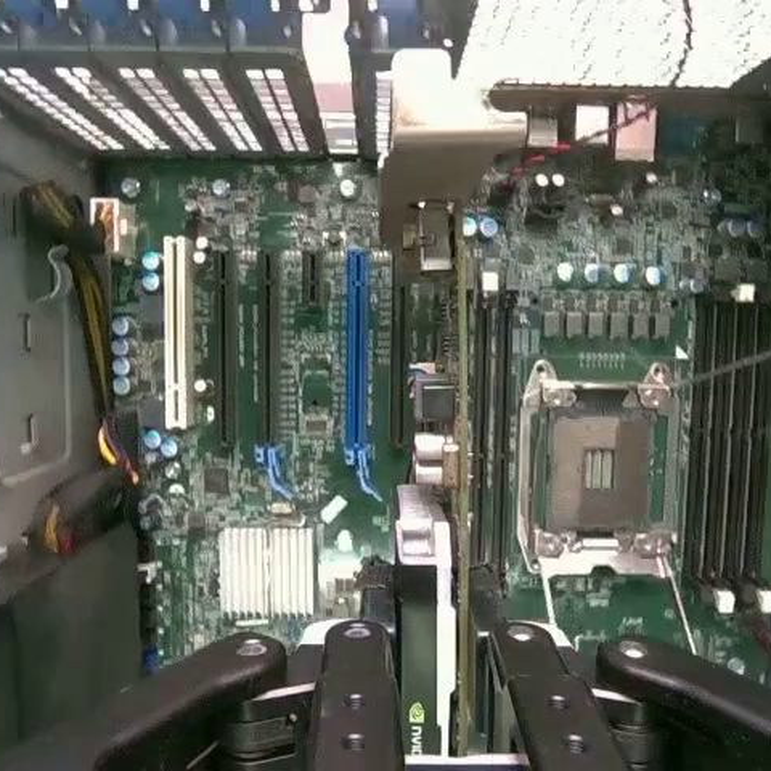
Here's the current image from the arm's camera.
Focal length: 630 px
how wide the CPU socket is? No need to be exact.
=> roughly 3 in
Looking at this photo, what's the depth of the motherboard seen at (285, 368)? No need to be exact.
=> roughly 12 in
